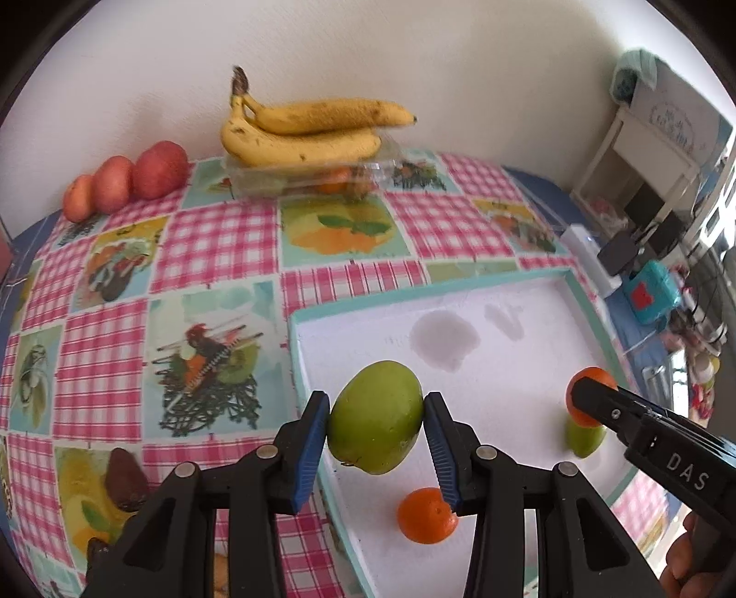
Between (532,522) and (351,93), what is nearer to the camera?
(532,522)

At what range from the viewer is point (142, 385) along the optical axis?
158 mm

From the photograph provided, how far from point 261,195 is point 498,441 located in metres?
0.317

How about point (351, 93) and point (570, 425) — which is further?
point (351, 93)

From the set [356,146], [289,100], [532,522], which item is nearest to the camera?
[532,522]

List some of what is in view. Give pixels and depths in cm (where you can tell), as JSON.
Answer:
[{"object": "small green fruit", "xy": [585, 437], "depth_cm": 16.6}, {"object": "clear plastic box", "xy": [313, 177]}, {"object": "green mango", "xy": [375, 416], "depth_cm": 9.9}, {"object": "white tray", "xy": [506, 294], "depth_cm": 25.3}]

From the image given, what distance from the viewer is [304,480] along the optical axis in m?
0.071

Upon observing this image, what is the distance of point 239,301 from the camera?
0.205 meters

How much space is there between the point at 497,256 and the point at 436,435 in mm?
242

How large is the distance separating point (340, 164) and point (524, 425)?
282 millimetres

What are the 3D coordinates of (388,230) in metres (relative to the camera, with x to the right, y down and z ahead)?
(0.015, -0.092, 0.268)

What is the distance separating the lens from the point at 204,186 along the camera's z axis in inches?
11.00

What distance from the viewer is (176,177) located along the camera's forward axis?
0.254 meters

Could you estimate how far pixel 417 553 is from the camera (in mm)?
137

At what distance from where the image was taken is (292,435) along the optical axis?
0.083 m

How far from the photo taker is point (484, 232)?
0.294 m

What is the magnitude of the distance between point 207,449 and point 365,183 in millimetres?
283

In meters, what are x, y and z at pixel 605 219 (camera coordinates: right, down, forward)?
(0.503, -0.227, 0.426)
